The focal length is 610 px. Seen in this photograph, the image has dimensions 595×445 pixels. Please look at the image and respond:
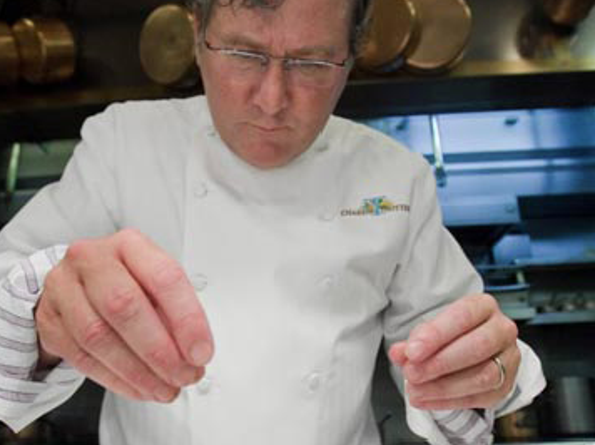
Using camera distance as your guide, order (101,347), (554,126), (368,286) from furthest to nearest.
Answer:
(554,126) > (368,286) > (101,347)

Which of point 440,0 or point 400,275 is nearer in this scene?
point 400,275

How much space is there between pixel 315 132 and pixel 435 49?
149cm

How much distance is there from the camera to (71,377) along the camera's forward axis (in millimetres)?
755

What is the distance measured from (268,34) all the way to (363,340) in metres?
0.57

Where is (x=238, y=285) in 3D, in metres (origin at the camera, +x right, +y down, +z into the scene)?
(-0.11, 0.11, 1.10)

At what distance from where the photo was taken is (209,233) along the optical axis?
1141mm

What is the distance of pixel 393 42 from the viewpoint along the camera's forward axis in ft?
7.59

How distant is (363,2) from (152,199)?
533 mm

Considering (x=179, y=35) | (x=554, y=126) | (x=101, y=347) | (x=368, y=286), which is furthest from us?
(x=554, y=126)

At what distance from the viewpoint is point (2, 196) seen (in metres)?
3.27

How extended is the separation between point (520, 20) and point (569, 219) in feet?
4.73

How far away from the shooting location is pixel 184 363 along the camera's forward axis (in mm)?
518

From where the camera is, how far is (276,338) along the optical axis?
3.46ft

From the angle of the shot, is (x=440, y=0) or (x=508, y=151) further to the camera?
(x=508, y=151)

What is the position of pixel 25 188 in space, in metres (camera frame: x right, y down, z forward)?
(-1.49, -0.19, 3.31)

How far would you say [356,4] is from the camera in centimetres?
107

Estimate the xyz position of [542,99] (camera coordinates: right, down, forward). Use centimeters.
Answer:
(96, -48, 250)

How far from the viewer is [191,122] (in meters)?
1.29

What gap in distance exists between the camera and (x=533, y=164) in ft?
10.5

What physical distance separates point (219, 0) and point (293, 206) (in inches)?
15.1

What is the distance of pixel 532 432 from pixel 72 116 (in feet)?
7.50

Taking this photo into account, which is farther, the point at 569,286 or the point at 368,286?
the point at 569,286
